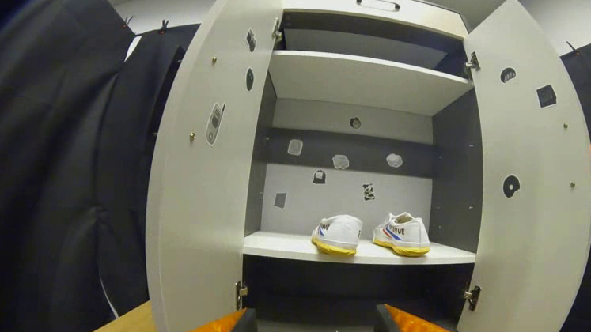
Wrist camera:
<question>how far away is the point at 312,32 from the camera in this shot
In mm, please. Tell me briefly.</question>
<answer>It's 619 millimetres away.</answer>
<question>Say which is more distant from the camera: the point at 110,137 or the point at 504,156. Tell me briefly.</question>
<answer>The point at 110,137 is deeper.</answer>
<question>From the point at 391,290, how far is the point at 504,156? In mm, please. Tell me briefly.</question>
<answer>I'd say 582 millimetres.</answer>
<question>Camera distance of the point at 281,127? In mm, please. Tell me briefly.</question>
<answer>Looks like 738 millimetres.</answer>
